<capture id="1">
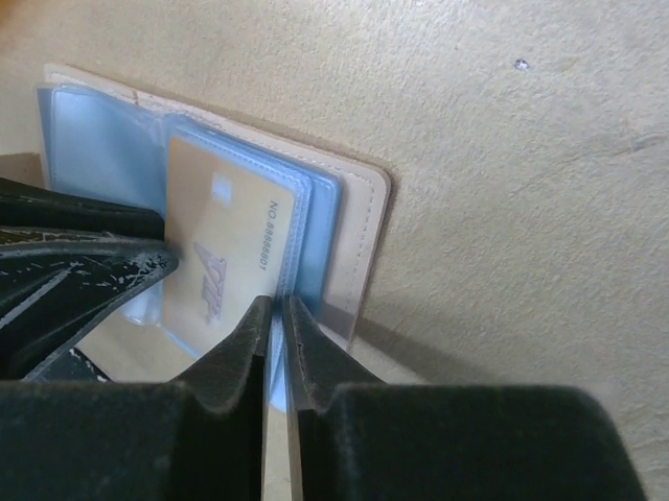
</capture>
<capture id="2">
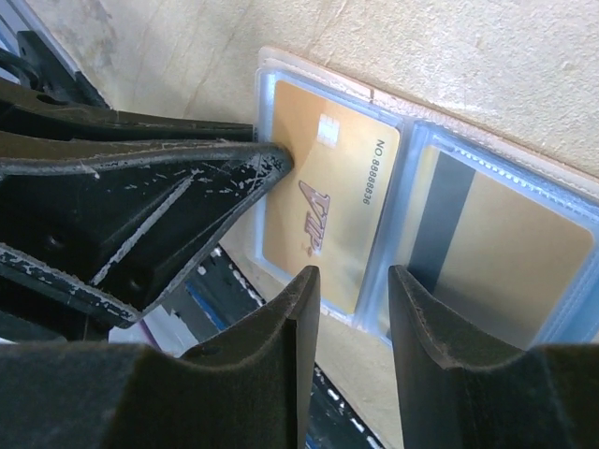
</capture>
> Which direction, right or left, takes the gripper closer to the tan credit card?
Right.
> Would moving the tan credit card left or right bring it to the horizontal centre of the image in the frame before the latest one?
Right.
